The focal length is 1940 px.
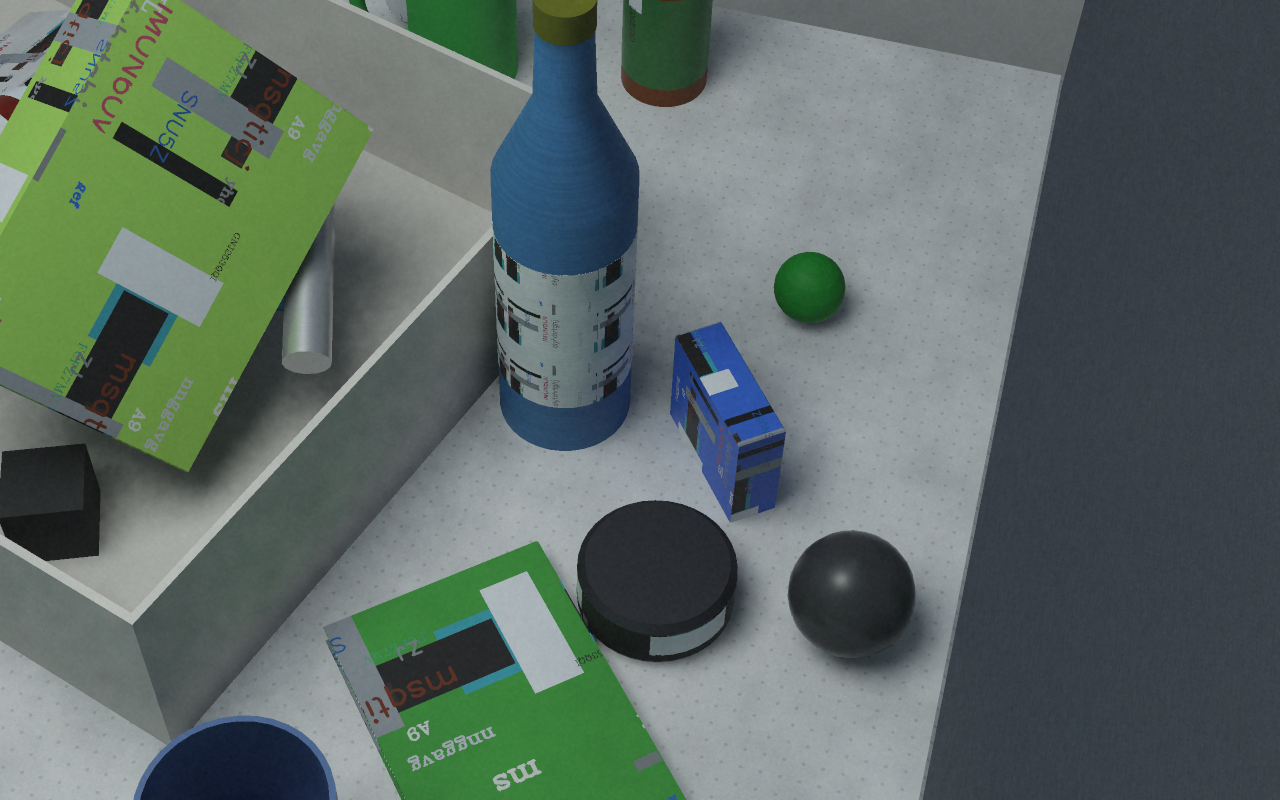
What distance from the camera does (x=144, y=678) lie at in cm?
93.6

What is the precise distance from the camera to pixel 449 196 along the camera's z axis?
1228 mm

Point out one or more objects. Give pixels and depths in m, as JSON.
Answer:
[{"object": "box", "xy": [726, 421], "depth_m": 1.037}, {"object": "can", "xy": [656, 580], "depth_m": 1.017}]

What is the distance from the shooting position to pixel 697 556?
1027mm

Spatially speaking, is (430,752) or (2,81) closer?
(430,752)

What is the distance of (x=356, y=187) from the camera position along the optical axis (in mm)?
1231

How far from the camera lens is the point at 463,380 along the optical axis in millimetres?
1102

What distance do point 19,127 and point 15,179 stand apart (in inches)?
1.43

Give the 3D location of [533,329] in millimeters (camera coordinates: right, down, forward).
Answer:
(-57, -37, 1032)

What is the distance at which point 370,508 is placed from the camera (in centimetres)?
106.8

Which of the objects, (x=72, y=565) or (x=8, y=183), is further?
(x=72, y=565)

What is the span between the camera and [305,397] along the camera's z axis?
1126mm

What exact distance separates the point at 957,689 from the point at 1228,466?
0.407 m

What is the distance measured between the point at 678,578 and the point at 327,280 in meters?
0.254

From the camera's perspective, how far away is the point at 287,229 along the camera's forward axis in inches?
41.01

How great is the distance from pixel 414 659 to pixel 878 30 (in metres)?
0.797

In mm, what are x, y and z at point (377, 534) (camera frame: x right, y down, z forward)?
(-145, 74, 1072)

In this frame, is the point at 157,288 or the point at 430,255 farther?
the point at 430,255
